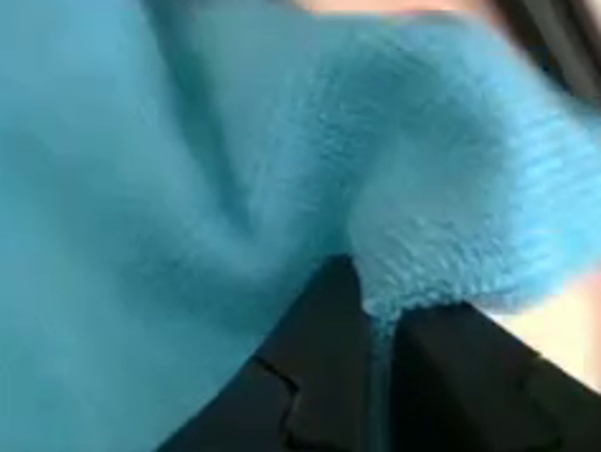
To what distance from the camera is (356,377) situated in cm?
7.3

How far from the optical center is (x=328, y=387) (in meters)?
0.07

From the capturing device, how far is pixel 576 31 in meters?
0.46

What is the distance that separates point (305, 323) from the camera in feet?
0.28

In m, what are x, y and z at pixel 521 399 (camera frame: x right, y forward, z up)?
(0.018, 0.069, -0.014)

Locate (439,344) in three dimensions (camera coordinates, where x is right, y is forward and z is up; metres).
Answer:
(0.013, 0.080, -0.011)

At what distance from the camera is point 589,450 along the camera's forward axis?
0.06 metres

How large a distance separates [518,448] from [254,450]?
1.9 centimetres

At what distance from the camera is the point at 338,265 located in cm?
10.2

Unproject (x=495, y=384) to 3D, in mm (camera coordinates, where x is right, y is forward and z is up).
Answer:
(16, 71, -13)

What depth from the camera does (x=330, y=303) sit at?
89 mm

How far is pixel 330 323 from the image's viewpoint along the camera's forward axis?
3.30 inches

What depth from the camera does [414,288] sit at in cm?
9.5
